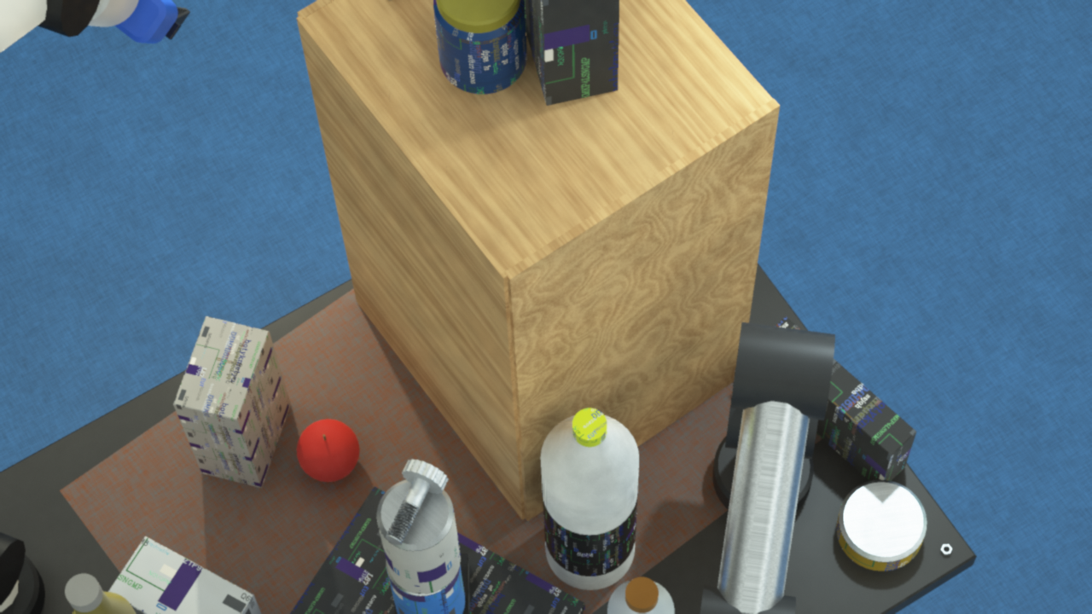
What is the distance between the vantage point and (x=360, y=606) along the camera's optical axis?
7.246 feet

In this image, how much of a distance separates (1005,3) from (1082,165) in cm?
28.7

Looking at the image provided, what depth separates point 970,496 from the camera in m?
3.045

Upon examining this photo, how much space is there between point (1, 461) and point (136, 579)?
3.243 feet

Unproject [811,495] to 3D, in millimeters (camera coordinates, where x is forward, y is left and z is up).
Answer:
(2271, -264, -187)

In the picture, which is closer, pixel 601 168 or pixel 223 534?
pixel 601 168

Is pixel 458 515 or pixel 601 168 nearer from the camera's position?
pixel 601 168

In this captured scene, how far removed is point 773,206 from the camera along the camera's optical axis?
3242mm

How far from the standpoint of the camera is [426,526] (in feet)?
6.398

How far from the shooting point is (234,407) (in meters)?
2.133

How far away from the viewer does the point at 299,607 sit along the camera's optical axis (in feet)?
7.249

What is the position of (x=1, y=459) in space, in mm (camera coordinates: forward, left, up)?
(3095, 736, -206)

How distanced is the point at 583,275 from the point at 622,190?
90mm

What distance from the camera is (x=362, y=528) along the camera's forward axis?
7.361 feet

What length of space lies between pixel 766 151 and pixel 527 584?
544mm

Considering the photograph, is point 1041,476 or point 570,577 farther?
point 1041,476

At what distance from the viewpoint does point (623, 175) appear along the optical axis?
71.74 inches
